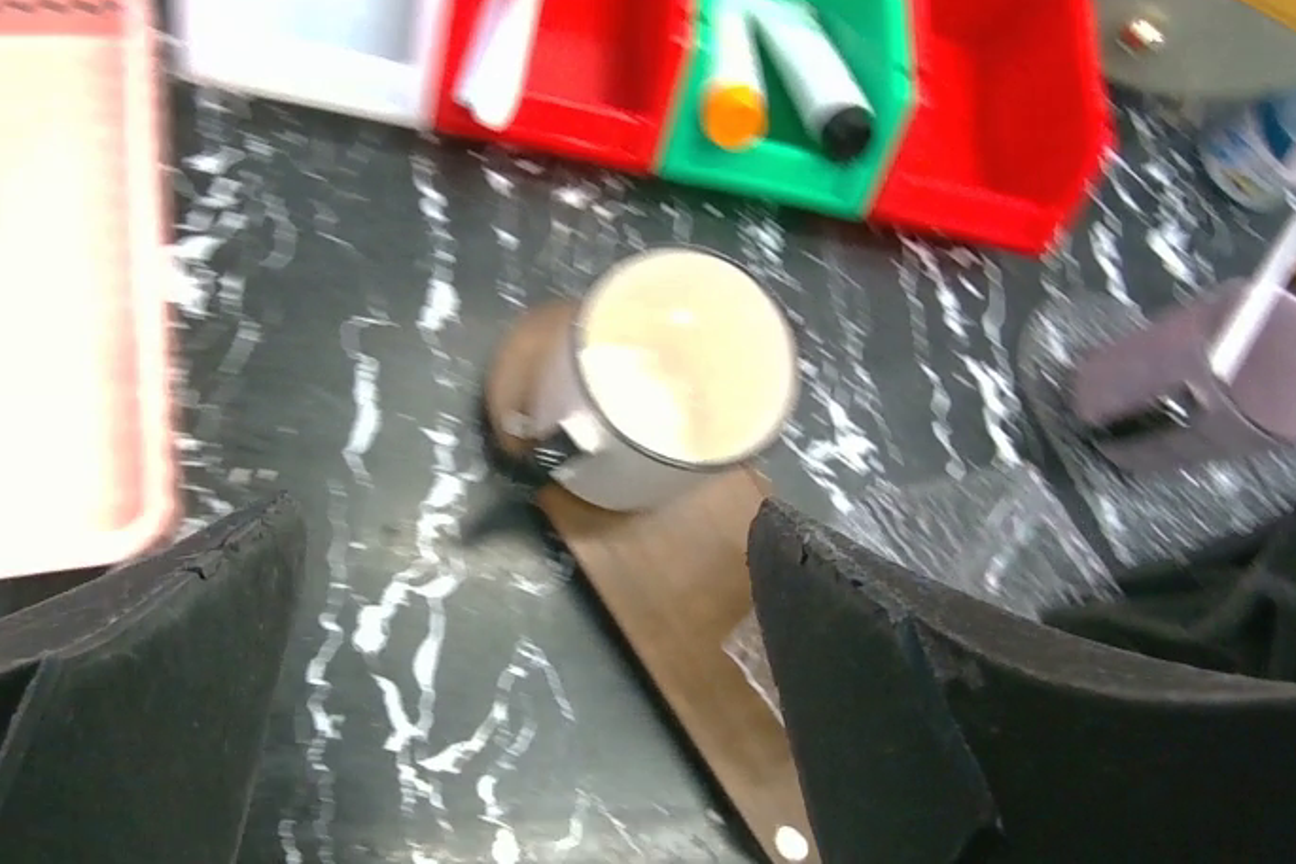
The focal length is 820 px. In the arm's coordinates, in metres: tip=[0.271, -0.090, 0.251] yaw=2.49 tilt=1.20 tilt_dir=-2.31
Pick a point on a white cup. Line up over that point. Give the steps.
White cup: pixel (678, 362)
Spot straight below the gripper: (423, 617)
Offset right in the picture ≈ 0.079 m
Offset up in the picture ≈ 0.081 m
Picture right, in the arm's axes = (cos(yaw), sin(yaw)) = (cos(2.49), sin(2.49)) = (-0.795, 0.606)
Picture up, in the arm's axes = (-sin(yaw), cos(yaw)) = (-0.606, -0.795)
Move = offset right * picture right + offset up * picture up = 0.079 * (-0.795, 0.606) + 0.081 * (-0.606, -0.795) = (-0.112, -0.017) m
Goal = tip + move = (0.271, -0.090) + (-0.112, -0.017) = (0.159, -0.107) m
Distance to move = sqrt((-0.112)^2 + (-0.017)^2) = 0.113 m
Lined up before the move (within 0.02 m)? 0.113 >= 0.02, so no
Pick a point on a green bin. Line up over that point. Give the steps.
Green bin: pixel (886, 34)
Spot straight below the gripper: (423, 617)
Offset right in the picture ≈ 0.225 m
Offset up in the picture ≈ 0.297 m
Picture right, in the arm's axes = (cos(yaw), sin(yaw)) = (cos(2.49), sin(2.49)) = (-0.795, 0.606)
Picture up, in the arm's axes = (-sin(yaw), cos(yaw)) = (-0.606, -0.795)
Move = offset right * picture right + offset up * picture up = 0.225 * (-0.795, 0.606) + 0.297 * (-0.606, -0.795) = (-0.359, -0.100) m
Goal = tip + move = (0.271, -0.090) + (-0.359, -0.100) = (-0.088, -0.190) m
Distance to move = sqrt((-0.359)^2 + (-0.100)^2) = 0.373 m
Lined up before the move (within 0.02 m)? 0.373 >= 0.02, so no
